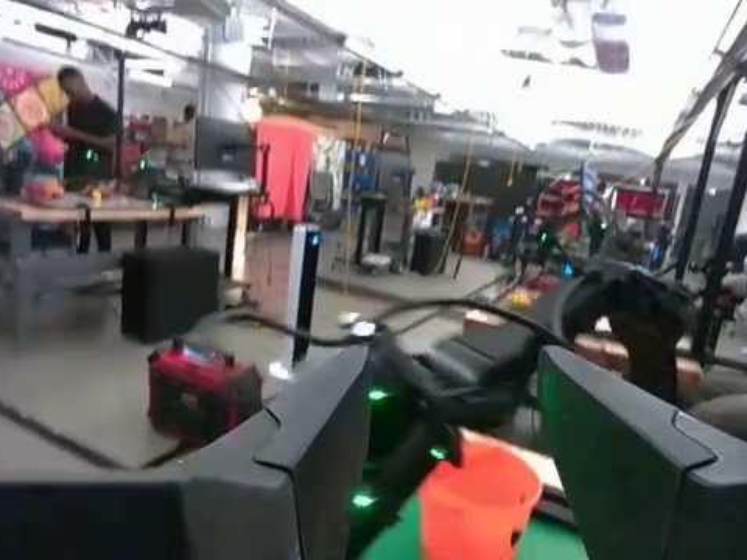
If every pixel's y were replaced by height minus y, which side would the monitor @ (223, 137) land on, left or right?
left

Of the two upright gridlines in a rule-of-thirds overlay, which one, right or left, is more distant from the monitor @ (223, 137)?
right

